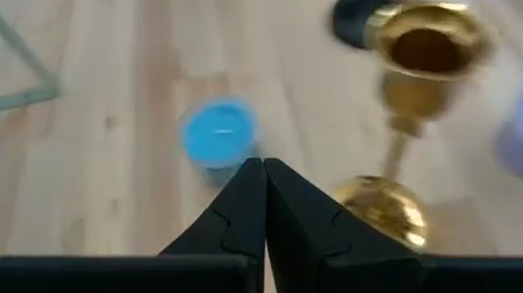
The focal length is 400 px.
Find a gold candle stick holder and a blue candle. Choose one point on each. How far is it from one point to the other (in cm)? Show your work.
Gold candle stick holder: pixel (425, 35), depth ≈ 11.3 cm
Blue candle: pixel (219, 127), depth ≈ 25.5 cm
Offset in the image plane ≈ 7.0 cm
Depth offset = 25.5 - 11.3 = 14.2 cm
Total distance = √(offset in the image plane² + depth offset²) = √(7.0² + 14.2²) = 15.8 cm
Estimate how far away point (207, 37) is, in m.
0.364
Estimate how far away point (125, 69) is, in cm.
36.0
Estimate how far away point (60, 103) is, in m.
0.352
